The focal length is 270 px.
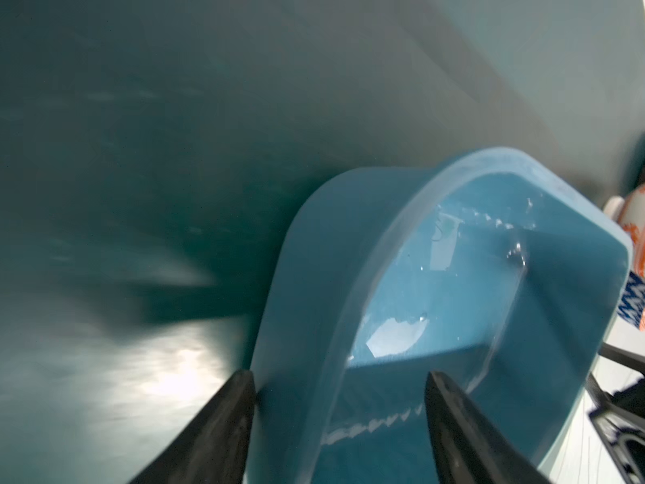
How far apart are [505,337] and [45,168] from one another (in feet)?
0.997

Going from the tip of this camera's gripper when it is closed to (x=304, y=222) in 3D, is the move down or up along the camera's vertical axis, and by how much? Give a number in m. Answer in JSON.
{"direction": "up", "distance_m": 0.055}

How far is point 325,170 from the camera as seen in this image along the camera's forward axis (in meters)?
0.116

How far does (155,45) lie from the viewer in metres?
0.080

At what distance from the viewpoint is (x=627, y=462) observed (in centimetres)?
19.2

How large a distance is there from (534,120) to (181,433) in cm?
24.7

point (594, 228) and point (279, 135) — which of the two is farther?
point (594, 228)

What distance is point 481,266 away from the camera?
191mm

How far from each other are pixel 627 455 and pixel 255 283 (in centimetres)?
30.0

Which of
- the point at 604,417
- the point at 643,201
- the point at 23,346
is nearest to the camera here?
the point at 23,346

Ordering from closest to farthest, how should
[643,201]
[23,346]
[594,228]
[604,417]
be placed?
1. [23,346]
2. [594,228]
3. [604,417]
4. [643,201]

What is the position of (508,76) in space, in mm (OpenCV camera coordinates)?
(112, -93, 152)

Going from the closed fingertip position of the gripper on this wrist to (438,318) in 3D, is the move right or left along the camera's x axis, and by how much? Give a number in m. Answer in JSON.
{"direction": "right", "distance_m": 0.074}

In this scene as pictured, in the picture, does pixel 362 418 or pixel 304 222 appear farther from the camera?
pixel 362 418

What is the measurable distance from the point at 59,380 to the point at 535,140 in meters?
0.280

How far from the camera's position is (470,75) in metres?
0.138

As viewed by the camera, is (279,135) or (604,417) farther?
(604,417)

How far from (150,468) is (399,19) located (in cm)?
15.7

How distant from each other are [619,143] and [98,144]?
0.433 meters

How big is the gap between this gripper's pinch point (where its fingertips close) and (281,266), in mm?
47

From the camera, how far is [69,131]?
7.7cm

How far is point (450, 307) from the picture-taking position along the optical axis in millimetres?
188

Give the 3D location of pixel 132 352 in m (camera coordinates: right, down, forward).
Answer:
(-0.066, 0.036, 0.101)

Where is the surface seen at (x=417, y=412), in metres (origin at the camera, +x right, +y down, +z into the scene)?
(0.070, 0.117, 0.197)

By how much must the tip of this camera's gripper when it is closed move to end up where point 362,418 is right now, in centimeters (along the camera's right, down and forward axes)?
(1.8, 5.6, 7.5)

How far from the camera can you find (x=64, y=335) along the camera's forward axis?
90 mm

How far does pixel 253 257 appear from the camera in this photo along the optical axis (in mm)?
112
